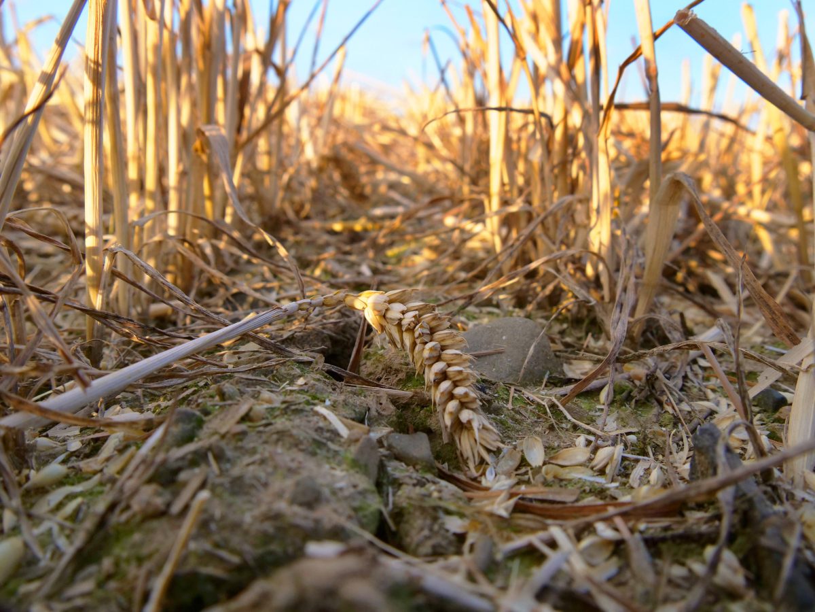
Work out which of the gray stone at x=513, y=351 and the wheat spike at x=435, y=366 is closer to the camera.
A: the gray stone B: the wheat spike
B: the wheat spike
Guess how far the small pebble at x=412, y=449 is from the lens.
A: 16.1 inches B: 10.5 inches C: 38.2 inches D: 24.8 inches
B: 10.5 inches
how far the wheat spike at x=435, y=366 from the small pebble at x=412, y=449
A: 2.6 inches B: 1.2 inches
B: 1.2 inches
